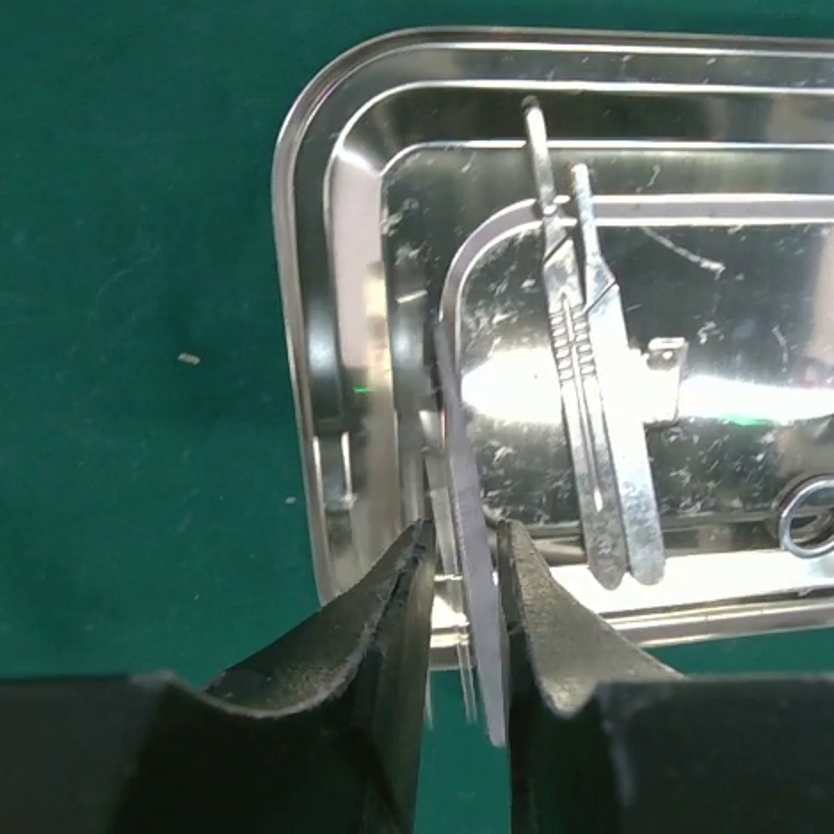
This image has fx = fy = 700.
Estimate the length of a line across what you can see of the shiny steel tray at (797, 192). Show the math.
Actual size: about 16.7 cm
Edges: (668, 38), (668, 641)
Size in the image = 641 - 38 = 603 px
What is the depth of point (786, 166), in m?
0.168
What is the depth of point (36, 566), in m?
0.180
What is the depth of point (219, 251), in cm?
15.6
